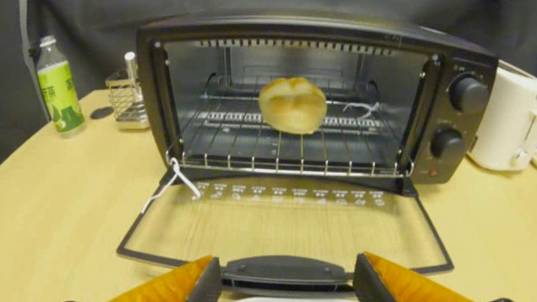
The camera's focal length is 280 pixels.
Input: Is the toaster oven or is the round golden bun the farther one from the camera? Reply in plain English.
Output: The toaster oven.
Input: Give me the width of the round golden bun, please. (Unit: millimetres) Roughly is fine. Reply in plain English.
Output: Somewhere near 64 mm.
Input: Need depth of the green-labelled bottle from the camera. (Unit: millimetres) Roughly is fine. Reply in plain English.
Output: About 346 mm from the camera.
Input: How far off is the green-labelled bottle at <61, 97> from the round golden bun at <290, 97> (millimetres)? Roughly is fine. Reply in plain English.
Output: Just about 402 mm.
